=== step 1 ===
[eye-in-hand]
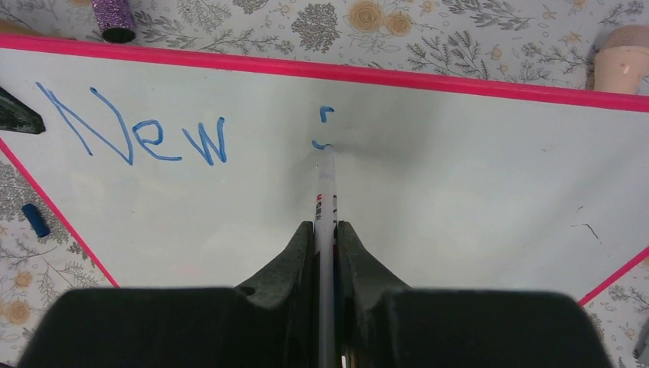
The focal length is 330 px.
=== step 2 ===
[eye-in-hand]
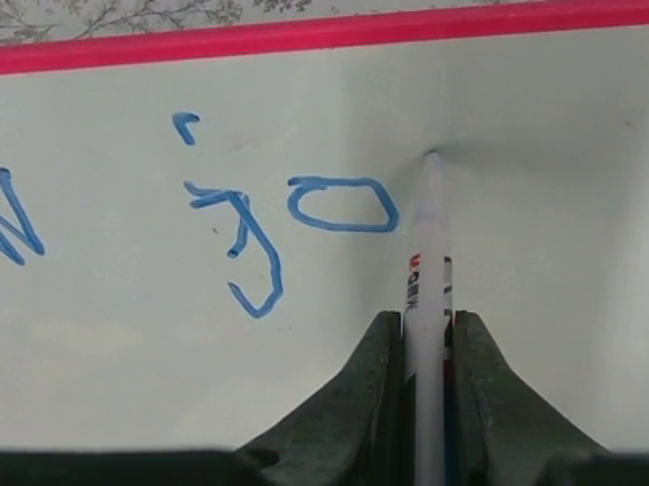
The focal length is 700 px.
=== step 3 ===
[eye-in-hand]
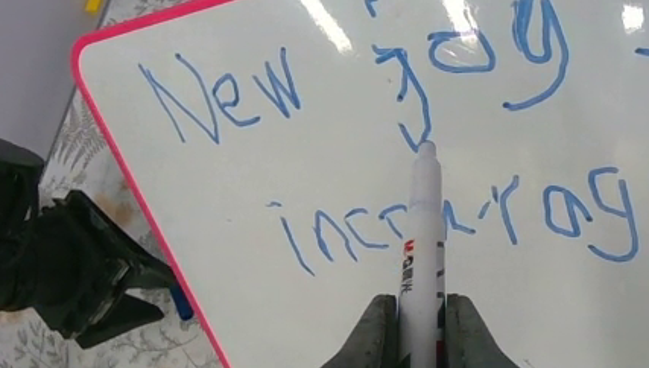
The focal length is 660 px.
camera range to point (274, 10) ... 326 mm
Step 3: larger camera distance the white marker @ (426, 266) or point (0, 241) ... point (0, 241)
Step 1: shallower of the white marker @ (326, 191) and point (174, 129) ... the white marker @ (326, 191)
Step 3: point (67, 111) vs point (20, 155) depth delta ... 399 mm
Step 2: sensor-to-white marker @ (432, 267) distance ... 137 mm
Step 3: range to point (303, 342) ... 432 mm
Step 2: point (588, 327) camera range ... 213 mm
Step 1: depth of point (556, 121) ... 153 mm
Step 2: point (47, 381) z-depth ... 269 mm
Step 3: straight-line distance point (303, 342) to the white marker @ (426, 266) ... 313 mm
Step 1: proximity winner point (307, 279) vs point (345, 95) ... point (307, 279)
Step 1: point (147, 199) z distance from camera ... 228 mm
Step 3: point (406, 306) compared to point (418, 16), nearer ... point (406, 306)
